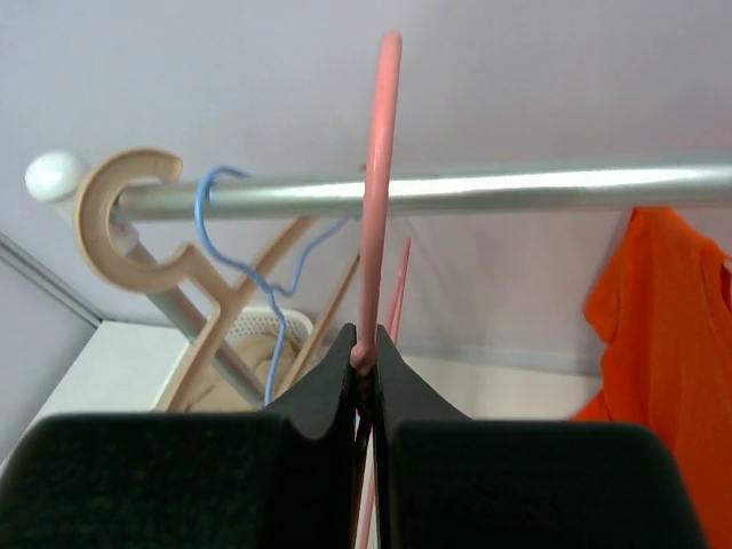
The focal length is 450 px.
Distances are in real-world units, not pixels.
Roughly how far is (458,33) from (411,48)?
0.124 ft

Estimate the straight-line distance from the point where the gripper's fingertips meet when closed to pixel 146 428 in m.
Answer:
0.117

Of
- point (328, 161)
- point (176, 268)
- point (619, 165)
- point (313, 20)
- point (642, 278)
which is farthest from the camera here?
point (328, 161)

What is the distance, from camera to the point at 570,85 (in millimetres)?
343

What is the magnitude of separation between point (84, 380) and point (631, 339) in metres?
0.956

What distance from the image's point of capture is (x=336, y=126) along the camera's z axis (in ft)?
1.400

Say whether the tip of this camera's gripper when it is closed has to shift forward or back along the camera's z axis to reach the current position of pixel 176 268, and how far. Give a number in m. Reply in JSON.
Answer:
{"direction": "forward", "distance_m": 0.113}

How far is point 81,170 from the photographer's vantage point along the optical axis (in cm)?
22.7

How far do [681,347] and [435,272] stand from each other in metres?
0.281

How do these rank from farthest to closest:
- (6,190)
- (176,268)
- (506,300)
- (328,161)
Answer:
1. (6,190)
2. (506,300)
3. (328,161)
4. (176,268)

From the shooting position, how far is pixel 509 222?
472mm

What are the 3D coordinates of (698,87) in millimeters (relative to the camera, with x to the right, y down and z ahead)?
(238, -138, 322)

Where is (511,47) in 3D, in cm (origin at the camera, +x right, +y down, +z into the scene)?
(10.5, -17.1, 33.0)

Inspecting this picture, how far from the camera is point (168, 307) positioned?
1.023 ft

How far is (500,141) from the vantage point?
39.6cm

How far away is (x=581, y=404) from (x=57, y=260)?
91.6 centimetres

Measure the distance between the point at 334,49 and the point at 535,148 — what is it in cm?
19.2

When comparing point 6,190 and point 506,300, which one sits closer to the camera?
point 506,300

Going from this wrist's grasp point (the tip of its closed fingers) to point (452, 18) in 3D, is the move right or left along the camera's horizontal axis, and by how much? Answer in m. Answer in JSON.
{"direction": "right", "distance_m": 0.061}

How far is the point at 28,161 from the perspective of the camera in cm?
60.0

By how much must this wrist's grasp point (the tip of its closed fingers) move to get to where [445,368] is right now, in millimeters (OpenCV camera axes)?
(116, 124, 541)

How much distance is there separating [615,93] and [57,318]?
3.456 ft

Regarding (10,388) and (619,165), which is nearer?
(619,165)

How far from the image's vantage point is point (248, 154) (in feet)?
1.595

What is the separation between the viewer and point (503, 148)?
40.2 centimetres

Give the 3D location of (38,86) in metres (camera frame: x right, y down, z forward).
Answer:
(-0.364, -0.209, 0.483)

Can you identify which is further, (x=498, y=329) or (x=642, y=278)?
(x=498, y=329)
